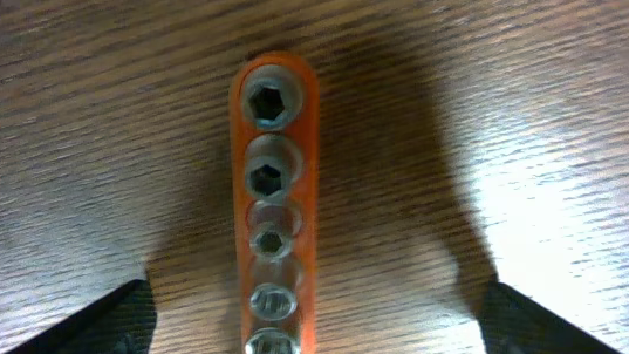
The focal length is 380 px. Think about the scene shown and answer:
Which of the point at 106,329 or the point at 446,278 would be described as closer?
the point at 106,329

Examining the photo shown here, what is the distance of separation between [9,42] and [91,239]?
1.86 inches

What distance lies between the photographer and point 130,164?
0.285 feet

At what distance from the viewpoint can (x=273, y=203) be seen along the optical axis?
0.068m

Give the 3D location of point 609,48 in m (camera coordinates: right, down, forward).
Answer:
(0.059, -0.026, 0.074)

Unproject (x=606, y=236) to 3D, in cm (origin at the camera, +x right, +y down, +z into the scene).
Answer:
(7.0, 1.4, 9.0)

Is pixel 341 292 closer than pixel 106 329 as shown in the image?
No

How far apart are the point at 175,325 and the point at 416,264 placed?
66 mm

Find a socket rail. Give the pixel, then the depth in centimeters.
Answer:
(275, 223), 6.8 centimeters

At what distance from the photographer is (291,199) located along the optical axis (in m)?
0.070

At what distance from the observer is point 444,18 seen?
0.240 feet

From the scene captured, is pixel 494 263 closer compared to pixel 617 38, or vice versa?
pixel 617 38

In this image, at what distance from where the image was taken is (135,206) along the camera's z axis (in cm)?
9.1

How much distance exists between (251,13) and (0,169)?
0.069 metres

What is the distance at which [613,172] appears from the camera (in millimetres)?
84

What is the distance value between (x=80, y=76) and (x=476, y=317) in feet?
0.363

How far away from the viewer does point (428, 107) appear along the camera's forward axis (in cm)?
8.0

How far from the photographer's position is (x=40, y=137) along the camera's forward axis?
85 mm
